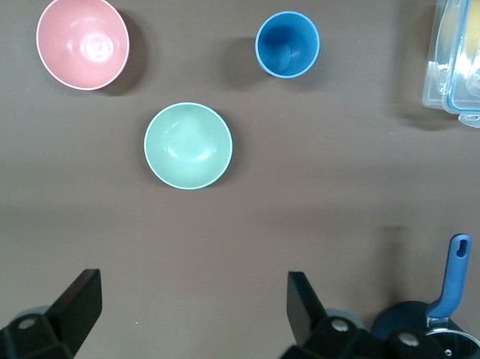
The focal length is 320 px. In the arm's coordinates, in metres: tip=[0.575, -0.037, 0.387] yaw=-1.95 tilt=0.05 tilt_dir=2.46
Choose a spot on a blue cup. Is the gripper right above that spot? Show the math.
Blue cup: at (288, 41)
Where the gripper would land: (212, 162)
Error right in the picture ≈ 0.118 m
Error up in the picture ≈ 0.186 m
Picture right, in the arm's axes = (cos(yaw), sin(yaw)) = (cos(-1.95), sin(-1.95)) = (-0.370, -0.929)
Picture up, in the arm's axes = (-sin(yaw), cos(yaw)) = (0.929, -0.370)
Move = error right · picture right + error up · picture up = 0.118 · (-0.370, -0.929) + 0.186 · (0.929, -0.370) = (0.129, -0.178) m
Target = tip + move = (0.575, -0.037) + (0.129, -0.178) = (0.704, -0.215) m
Distance to move = √(0.129² + (-0.178)²) = 0.220 m
Lined up (within 0.02 m)? 0.220 ≥ 0.02, so no
